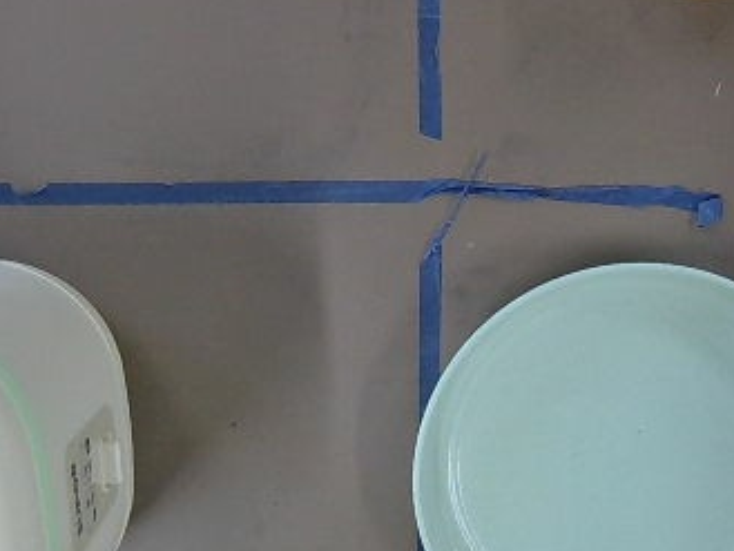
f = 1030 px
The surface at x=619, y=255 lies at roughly 47cm from the camera.
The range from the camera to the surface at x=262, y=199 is 47cm.
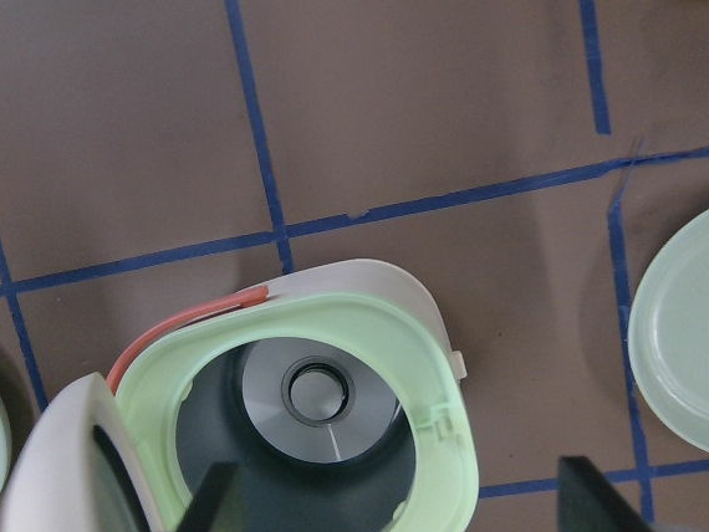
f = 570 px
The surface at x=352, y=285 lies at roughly 30cm from the camera.
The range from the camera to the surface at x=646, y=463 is 44cm.
